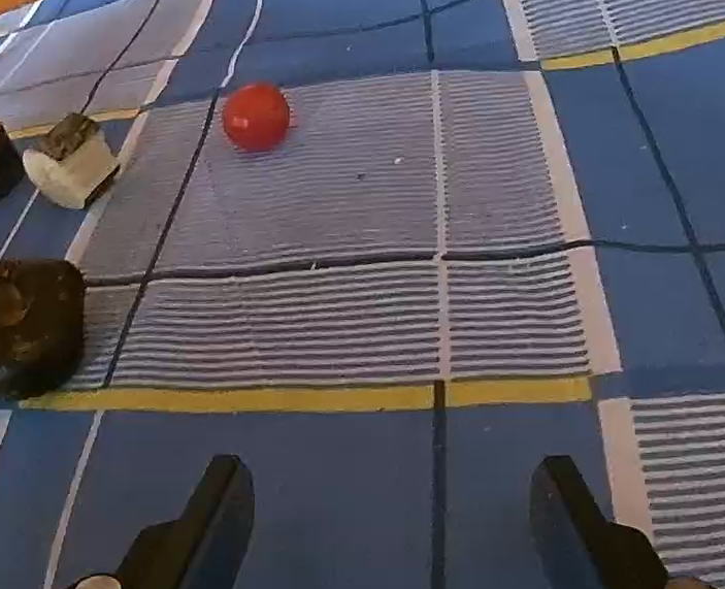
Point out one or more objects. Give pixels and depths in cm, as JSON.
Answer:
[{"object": "dark round fruit", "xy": [12, 325], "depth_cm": 16.2}]

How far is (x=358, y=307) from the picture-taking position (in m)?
0.17

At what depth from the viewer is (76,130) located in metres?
0.22

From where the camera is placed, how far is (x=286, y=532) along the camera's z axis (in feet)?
0.43

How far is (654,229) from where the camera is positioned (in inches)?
6.84

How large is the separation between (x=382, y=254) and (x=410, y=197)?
0.086ft

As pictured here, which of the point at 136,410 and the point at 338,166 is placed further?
the point at 338,166

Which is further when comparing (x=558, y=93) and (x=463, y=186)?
(x=558, y=93)

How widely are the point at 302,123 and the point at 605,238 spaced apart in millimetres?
126

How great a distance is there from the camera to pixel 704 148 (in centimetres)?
19.5

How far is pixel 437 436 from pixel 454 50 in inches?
7.27

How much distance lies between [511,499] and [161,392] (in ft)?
0.31

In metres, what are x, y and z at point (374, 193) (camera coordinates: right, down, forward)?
(0.004, -0.033, 0.205)

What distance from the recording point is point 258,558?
0.424ft

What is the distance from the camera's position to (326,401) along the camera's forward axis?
0.509 ft

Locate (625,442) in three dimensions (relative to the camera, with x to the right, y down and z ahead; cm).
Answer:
(5.9, 3.3, 13.2)

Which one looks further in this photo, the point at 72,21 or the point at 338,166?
the point at 72,21

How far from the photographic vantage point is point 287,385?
0.16 metres
